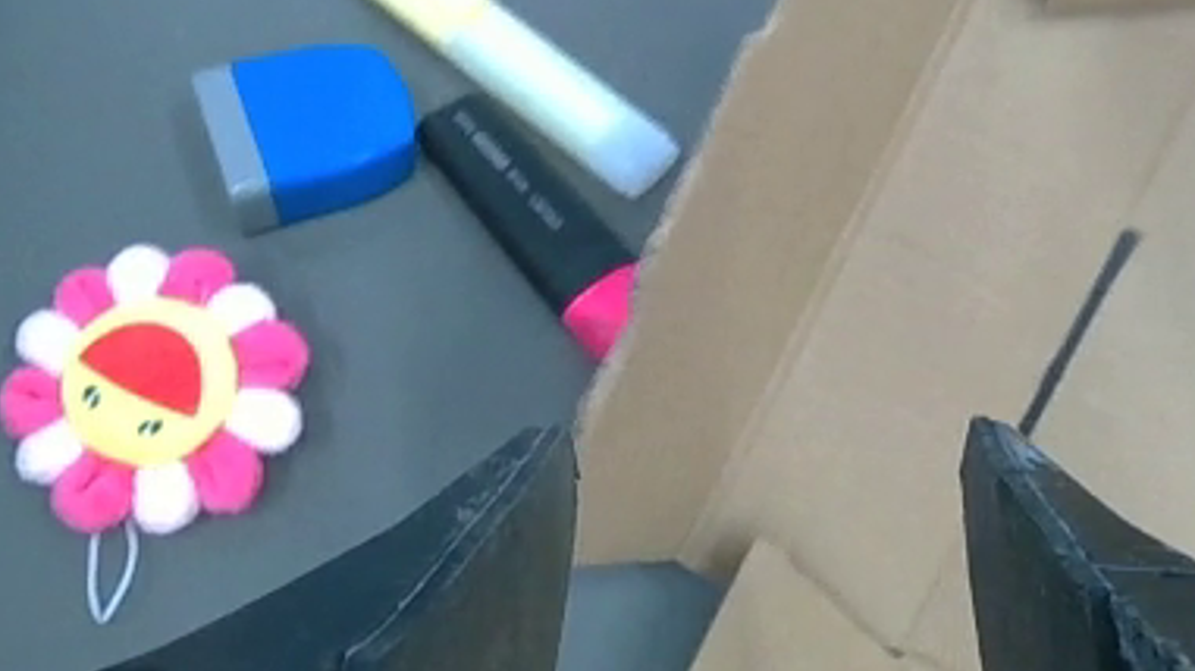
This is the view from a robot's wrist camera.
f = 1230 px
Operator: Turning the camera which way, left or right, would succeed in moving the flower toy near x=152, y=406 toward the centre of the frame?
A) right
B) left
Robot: B
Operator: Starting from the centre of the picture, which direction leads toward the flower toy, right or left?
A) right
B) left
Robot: B
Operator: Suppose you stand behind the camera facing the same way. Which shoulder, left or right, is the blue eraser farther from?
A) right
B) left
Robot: A
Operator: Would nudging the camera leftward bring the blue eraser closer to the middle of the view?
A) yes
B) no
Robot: A
